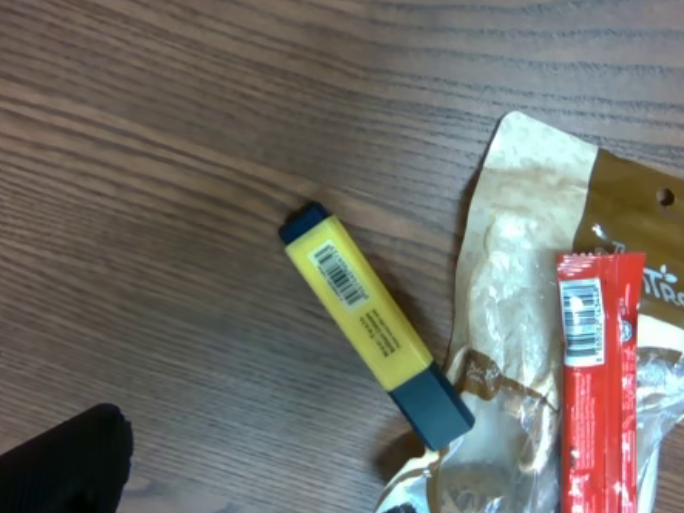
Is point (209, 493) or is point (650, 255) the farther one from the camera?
point (209, 493)
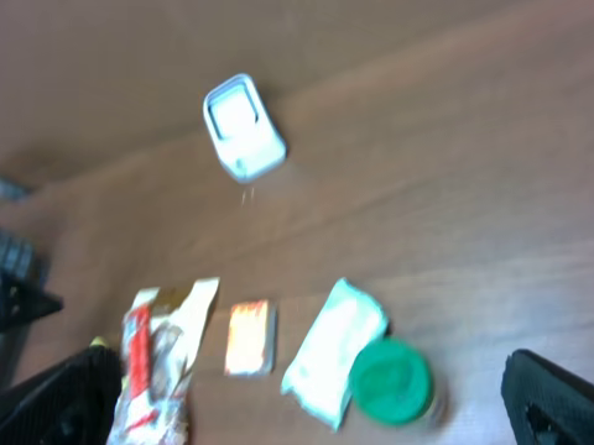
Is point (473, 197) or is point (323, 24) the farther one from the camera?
point (323, 24)
